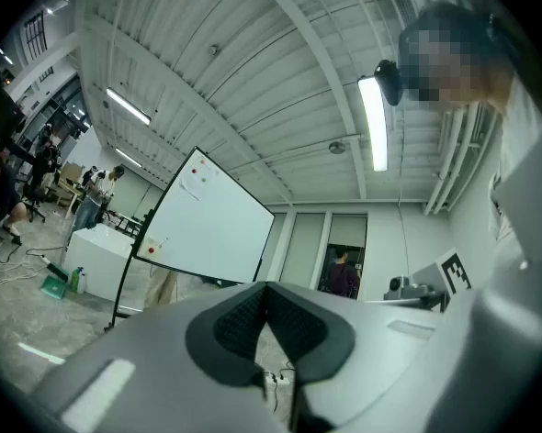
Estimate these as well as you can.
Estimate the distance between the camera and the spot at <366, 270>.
6.4 feet

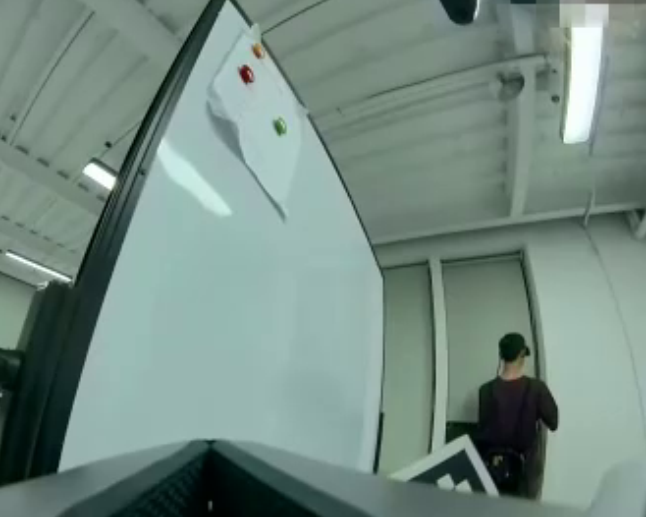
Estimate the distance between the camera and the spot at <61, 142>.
5.7 feet

